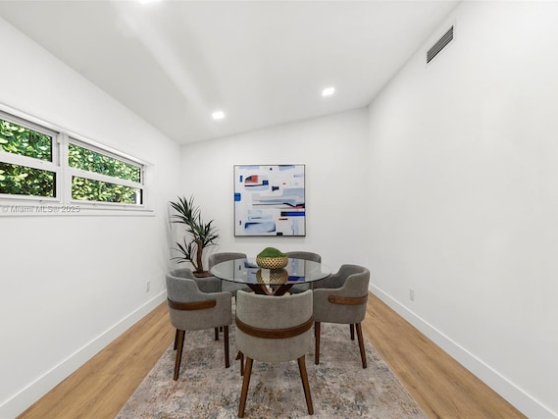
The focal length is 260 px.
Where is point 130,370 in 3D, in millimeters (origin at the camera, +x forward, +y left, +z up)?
(2166, 1266, -1371)

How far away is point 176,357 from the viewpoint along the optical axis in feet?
7.20

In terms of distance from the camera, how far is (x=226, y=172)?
4699mm

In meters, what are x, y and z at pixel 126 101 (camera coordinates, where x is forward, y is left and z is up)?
(2.87, 1.72, 1.22)

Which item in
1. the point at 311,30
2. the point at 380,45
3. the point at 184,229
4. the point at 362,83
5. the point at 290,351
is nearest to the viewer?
the point at 290,351

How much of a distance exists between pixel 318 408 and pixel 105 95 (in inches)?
132

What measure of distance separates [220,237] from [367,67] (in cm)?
346

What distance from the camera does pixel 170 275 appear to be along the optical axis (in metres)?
2.21

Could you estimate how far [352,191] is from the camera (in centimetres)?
472

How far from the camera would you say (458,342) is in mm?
2435

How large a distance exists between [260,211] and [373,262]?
2105 mm

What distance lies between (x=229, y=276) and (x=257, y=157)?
2.85m

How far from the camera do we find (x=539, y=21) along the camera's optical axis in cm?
176

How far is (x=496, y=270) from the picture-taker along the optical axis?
2.07m

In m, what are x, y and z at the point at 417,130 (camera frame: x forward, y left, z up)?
(3.16, -1.63, 0.93)

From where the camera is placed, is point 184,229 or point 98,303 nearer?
point 98,303

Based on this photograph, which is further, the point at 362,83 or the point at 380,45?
the point at 362,83

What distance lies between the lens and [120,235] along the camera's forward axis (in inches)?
113

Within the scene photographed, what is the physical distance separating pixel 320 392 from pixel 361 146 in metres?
3.89

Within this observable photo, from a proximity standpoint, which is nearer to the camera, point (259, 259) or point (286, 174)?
point (259, 259)

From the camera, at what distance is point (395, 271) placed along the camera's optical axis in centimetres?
367

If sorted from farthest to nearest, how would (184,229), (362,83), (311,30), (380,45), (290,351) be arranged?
(184,229) > (362,83) > (380,45) > (311,30) > (290,351)

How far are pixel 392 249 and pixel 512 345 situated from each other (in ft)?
6.18
